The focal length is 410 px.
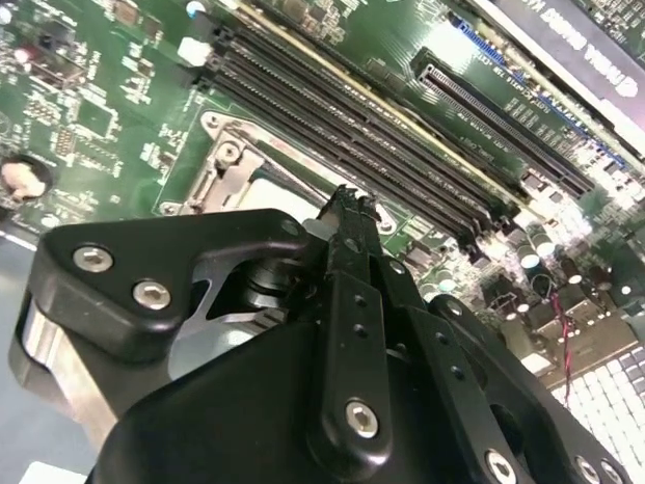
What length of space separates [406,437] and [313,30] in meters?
0.138

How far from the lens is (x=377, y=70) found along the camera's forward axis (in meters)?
0.157

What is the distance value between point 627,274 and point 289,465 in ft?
0.675

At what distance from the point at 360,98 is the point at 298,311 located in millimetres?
94

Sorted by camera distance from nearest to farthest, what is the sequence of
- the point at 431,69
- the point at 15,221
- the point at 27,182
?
the point at 431,69, the point at 27,182, the point at 15,221

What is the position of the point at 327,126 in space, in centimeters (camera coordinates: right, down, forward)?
(0.2, -4.8, 16.9)

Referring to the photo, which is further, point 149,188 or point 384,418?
point 149,188

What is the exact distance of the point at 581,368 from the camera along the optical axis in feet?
0.668

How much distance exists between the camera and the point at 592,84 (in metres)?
0.089

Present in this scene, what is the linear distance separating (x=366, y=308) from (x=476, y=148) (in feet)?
0.374

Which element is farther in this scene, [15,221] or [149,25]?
[15,221]

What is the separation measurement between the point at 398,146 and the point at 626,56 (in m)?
0.093

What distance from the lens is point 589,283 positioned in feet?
0.677

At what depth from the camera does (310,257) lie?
113mm

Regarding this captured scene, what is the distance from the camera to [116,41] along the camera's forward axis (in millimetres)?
158

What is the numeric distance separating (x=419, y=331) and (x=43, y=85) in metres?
0.183

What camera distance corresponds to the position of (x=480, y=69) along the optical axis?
0.503ft

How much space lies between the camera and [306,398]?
2.74 inches

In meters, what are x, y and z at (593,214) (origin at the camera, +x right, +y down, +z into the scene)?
(0.125, -0.013, 0.188)

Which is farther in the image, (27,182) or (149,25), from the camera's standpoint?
(27,182)

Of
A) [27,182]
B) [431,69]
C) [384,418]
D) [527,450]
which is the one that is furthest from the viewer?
[27,182]

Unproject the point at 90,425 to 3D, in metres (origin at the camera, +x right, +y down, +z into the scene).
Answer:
(-0.038, 0.030, 0.066)

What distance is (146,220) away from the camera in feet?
0.279
